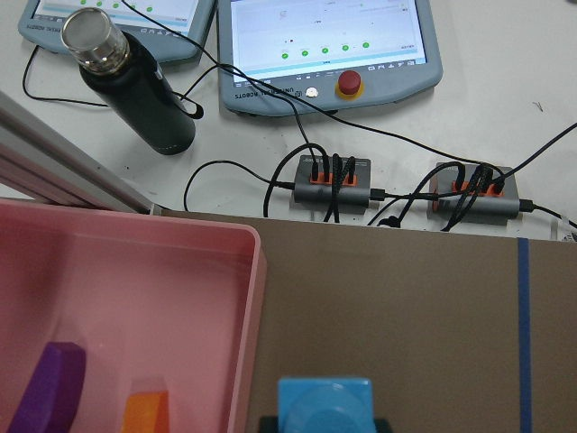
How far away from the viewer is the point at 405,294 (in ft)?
1.332

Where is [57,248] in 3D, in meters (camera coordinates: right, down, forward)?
(-0.250, 0.036, 0.447)

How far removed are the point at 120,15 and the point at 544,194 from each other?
0.651 m

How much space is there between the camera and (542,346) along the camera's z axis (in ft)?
1.256

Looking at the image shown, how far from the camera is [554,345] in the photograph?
382mm

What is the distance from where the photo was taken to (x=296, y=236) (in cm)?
43.1

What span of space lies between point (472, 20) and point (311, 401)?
2.097 feet

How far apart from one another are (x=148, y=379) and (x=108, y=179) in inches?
7.79

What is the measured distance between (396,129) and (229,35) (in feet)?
0.903

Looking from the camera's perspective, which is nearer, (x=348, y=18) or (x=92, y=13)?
(x=92, y=13)

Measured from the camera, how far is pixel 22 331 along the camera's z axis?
42.8 cm

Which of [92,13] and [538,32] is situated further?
[538,32]

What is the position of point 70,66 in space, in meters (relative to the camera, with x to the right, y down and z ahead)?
(-0.345, -0.234, 0.655)

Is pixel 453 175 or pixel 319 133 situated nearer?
pixel 453 175

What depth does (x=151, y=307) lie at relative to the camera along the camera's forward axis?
42.1cm

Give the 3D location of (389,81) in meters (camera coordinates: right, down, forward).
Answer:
(0.132, -0.177, 0.553)

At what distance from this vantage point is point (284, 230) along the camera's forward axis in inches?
17.08

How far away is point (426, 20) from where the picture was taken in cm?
57.3

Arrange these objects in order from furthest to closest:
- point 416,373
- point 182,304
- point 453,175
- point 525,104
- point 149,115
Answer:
point 525,104
point 453,175
point 149,115
point 182,304
point 416,373

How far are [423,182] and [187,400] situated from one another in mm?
331

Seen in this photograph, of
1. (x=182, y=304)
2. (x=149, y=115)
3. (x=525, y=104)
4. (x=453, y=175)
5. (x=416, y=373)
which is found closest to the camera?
(x=416, y=373)

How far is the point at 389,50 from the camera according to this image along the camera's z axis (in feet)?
1.866

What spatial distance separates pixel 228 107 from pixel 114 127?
0.180 metres
